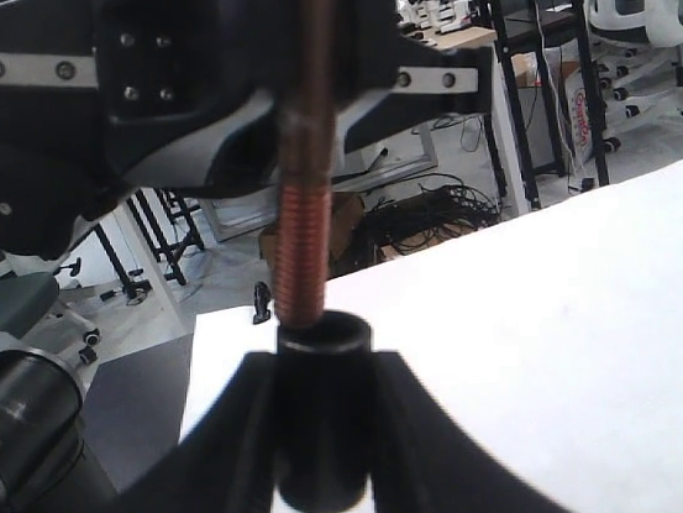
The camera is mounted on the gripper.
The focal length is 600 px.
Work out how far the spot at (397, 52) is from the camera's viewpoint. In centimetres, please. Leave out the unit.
9.0
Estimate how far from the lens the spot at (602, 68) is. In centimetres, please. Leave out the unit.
235.5
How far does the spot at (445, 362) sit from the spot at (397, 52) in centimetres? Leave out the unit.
45.6
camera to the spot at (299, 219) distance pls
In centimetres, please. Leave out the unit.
9.8
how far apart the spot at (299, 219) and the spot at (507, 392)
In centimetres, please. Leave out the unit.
40.9
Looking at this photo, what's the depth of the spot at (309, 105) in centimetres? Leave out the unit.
8.5
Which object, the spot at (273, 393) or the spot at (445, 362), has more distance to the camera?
spot at (445, 362)
